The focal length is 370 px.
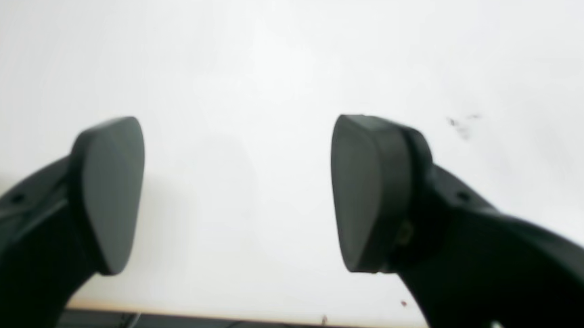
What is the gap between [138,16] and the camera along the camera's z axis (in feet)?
0.618

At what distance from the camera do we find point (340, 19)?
201mm

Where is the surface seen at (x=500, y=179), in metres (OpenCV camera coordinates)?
(0.097, 0.007, 0.186)

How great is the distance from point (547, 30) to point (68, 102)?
0.833 feet

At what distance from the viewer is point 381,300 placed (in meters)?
0.164

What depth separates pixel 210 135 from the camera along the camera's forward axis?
0.175 metres

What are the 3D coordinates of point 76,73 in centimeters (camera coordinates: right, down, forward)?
(-11.0, -4.6, 17.5)

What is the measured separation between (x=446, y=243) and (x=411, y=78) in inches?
5.30

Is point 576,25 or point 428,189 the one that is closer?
point 428,189

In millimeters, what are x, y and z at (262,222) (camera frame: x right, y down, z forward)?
(-14, 27, 166)

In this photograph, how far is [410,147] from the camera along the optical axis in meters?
0.083

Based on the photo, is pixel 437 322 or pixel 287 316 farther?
pixel 287 316

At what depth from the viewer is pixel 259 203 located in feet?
0.553

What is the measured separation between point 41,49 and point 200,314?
156 mm

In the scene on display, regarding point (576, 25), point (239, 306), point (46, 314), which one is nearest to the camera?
point (46, 314)

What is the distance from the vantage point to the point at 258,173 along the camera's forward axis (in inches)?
6.79

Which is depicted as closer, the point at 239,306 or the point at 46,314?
the point at 46,314

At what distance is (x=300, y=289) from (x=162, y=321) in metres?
0.795

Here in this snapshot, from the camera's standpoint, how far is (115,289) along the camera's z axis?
0.495ft

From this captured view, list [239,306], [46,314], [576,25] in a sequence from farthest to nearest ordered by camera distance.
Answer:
[576,25] > [239,306] > [46,314]

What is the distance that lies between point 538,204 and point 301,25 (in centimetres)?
14.4

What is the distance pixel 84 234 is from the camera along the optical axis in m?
0.077

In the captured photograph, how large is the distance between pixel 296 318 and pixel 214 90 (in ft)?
0.370
